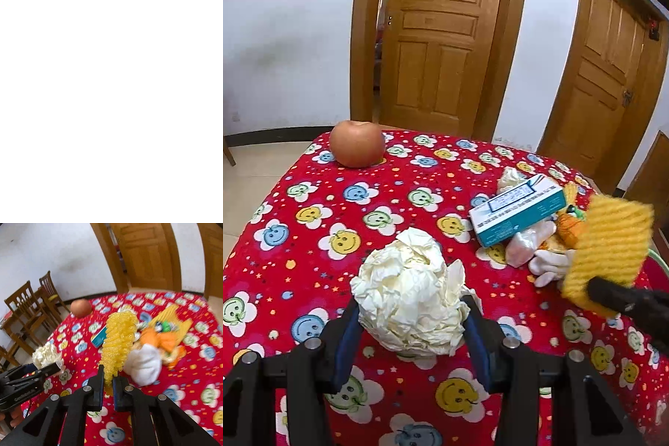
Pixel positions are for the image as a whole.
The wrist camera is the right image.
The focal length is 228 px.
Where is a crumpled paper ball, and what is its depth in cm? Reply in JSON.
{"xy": [412, 292], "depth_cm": 9.0}
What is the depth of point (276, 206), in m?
0.219
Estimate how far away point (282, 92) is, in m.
1.158
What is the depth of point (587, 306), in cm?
12.6
